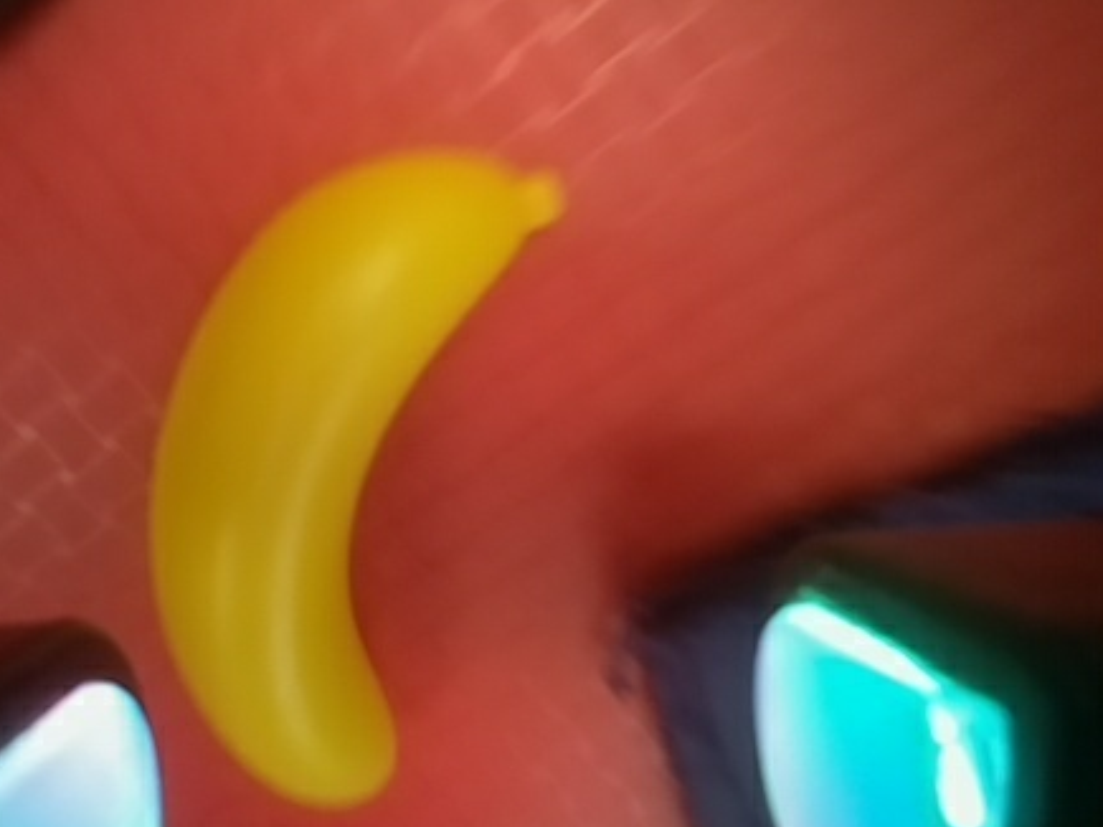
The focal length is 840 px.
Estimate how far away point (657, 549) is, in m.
0.115
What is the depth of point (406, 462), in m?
0.110
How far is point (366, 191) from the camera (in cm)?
9.2
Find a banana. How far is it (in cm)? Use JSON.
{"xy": [343, 298], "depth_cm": 9.0}
